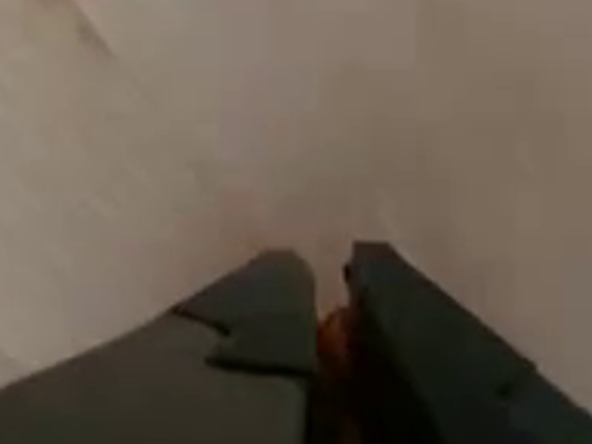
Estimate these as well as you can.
Q1. The spot at pixel (26,44) is how far from the camera?
(1) 14.3 cm
(2) 9.2 cm
A1. 1

Q2. The spot at pixel (155,211) is how far from the camera?
(1) 23.1 cm
(2) 15.3 cm
A2. 2

Q3. The spot at pixel (168,60) is how far from the camera?
(1) 14.4 cm
(2) 8.3 cm
A3. 1

Q4. The spot at pixel (41,57) is how far from the camera?
(1) 14.4 cm
(2) 10.0 cm
A4. 1

Q5. The spot at pixel (279,245) is how far from the camera?
(1) 7.2 cm
(2) 15.5 cm
A5. 2

